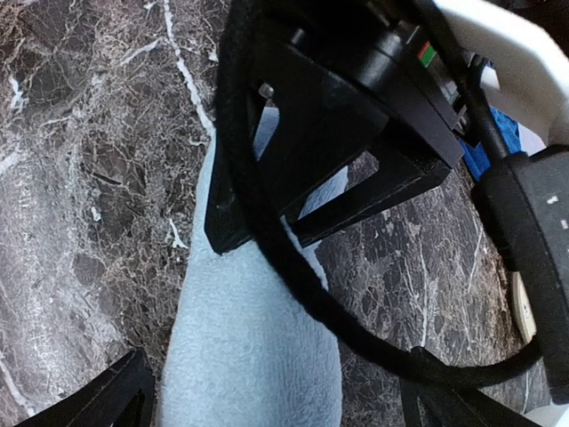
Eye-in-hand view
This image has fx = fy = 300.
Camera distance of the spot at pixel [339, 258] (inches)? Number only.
8
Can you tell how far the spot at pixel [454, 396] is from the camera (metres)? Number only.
0.06
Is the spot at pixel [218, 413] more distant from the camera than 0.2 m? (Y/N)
N
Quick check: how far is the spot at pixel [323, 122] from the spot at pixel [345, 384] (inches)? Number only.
7
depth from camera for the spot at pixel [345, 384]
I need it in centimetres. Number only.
17
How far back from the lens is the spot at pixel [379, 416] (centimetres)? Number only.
18
